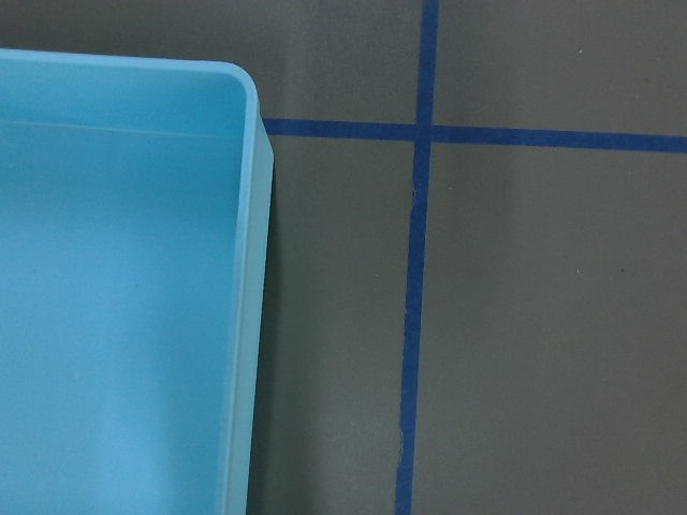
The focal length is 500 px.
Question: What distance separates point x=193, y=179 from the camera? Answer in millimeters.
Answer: About 309 mm.

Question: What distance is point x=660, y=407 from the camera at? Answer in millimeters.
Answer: 310 mm, roughly.

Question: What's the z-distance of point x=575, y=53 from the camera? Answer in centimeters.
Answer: Around 30.7 cm.

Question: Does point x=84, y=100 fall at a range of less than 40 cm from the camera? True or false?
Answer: True

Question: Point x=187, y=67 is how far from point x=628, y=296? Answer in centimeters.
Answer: Straight line: 28.4 cm.

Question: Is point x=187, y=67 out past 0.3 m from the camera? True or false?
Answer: False

